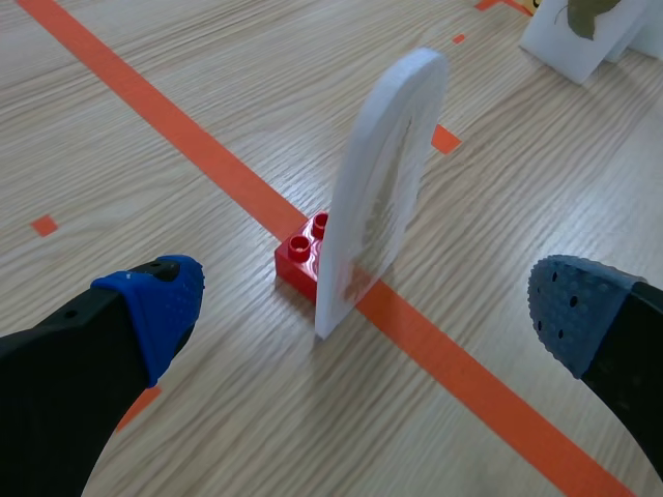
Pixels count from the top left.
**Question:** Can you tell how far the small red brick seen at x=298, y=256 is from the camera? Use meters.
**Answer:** Its depth is about 0.171 meters.

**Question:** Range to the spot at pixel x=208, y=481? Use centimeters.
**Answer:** 14.2 centimeters.

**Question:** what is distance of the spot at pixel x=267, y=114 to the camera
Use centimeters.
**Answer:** 24.4 centimeters or so.

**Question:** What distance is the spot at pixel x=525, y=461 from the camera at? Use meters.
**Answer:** Looks like 0.160 meters.

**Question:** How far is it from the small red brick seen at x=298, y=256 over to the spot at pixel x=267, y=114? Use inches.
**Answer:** Roughly 4.5 inches.

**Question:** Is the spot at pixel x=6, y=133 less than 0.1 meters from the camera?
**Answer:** No

